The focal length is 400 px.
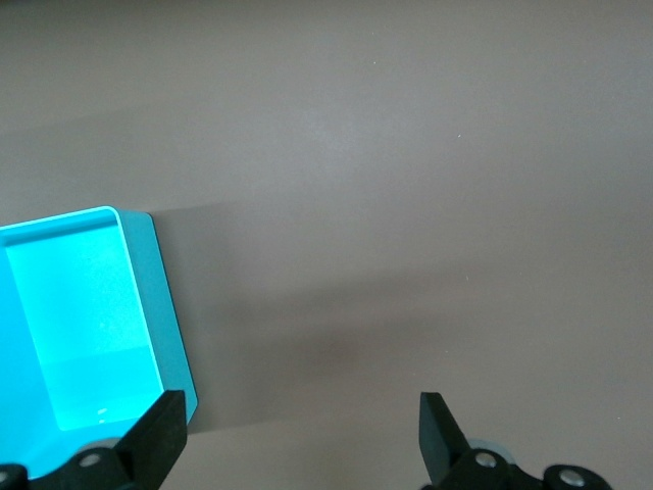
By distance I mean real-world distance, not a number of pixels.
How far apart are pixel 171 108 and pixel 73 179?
17.4 centimetres

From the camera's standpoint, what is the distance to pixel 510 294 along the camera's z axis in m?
0.564

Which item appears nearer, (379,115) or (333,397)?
(379,115)

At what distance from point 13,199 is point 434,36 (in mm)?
629

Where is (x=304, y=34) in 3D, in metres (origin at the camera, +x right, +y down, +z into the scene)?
(-0.033, -0.287, 0.524)

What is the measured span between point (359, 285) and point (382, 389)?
162mm

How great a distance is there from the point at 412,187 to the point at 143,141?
0.379m

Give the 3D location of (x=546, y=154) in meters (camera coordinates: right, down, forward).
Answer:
(0.297, -0.130, 0.538)

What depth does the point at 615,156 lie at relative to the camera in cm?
53.6

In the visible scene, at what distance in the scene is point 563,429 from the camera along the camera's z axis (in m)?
0.589

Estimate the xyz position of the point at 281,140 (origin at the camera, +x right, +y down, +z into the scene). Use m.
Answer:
(-0.067, -0.150, 0.543)

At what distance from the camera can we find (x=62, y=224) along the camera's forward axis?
0.506 metres

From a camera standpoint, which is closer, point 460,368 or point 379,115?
point 379,115

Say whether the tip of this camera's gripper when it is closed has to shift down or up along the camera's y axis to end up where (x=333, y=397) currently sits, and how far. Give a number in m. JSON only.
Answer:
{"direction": "down", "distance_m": 0.159}

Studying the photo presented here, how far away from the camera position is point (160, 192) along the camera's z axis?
555 millimetres

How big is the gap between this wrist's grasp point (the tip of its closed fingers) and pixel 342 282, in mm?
403

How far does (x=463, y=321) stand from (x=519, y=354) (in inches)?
3.88

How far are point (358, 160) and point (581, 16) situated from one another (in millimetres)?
344

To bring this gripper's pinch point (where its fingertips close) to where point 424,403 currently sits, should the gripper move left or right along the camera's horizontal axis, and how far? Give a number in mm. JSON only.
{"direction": "right", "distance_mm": 44}

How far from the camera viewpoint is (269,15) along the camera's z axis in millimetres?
522

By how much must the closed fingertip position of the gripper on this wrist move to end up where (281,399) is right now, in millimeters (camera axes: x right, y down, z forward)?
(-62, 163, 427)

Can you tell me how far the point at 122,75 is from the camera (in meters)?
0.535

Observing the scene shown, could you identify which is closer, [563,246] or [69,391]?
[563,246]

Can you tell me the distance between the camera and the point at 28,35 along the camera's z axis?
53.1 centimetres

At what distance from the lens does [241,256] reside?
0.565m
